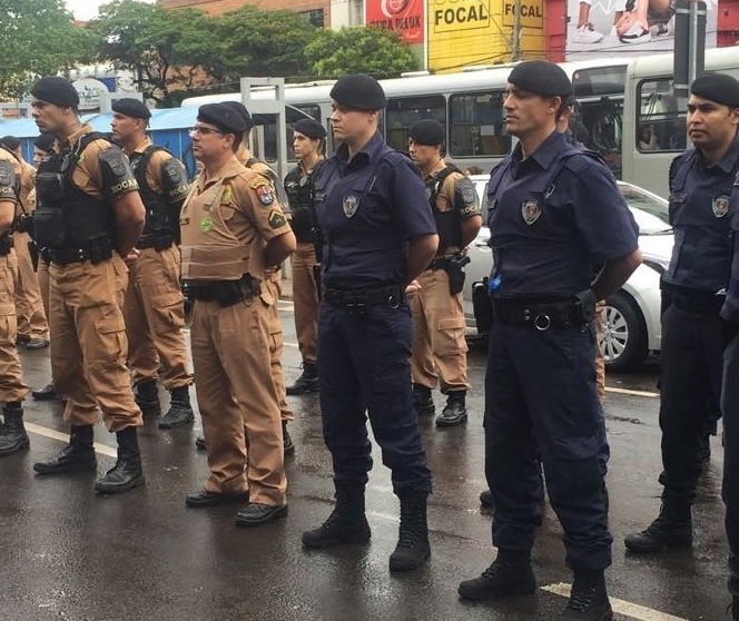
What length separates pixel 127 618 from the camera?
443cm

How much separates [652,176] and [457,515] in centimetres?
1259

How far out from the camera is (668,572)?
4781mm

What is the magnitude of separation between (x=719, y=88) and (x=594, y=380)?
1394 mm

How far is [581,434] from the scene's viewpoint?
4211mm

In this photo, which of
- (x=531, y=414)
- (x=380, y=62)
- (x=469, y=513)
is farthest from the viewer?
(x=380, y=62)

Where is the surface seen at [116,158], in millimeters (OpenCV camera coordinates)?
(-1320, -792, 6051)

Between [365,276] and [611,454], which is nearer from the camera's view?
[365,276]

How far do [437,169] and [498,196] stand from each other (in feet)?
11.0

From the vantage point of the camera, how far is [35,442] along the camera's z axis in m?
7.45

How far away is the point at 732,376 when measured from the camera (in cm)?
401

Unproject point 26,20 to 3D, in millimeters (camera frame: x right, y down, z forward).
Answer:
(-11289, -9532, 38156)

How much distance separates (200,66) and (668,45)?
17.0m

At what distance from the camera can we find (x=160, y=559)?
16.7 feet

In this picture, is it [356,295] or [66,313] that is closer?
[356,295]

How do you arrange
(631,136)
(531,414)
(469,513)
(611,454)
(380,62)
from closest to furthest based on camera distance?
(531,414)
(469,513)
(611,454)
(631,136)
(380,62)

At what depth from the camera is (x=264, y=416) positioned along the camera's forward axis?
18.5 feet

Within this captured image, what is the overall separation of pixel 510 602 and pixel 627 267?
4.48 ft

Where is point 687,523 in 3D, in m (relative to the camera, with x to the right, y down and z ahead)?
(1.40, 0.94, 5.11)

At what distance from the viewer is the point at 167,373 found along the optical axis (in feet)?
26.3

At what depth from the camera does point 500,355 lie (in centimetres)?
436

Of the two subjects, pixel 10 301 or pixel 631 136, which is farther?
pixel 631 136

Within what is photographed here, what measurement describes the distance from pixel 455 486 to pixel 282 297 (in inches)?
374
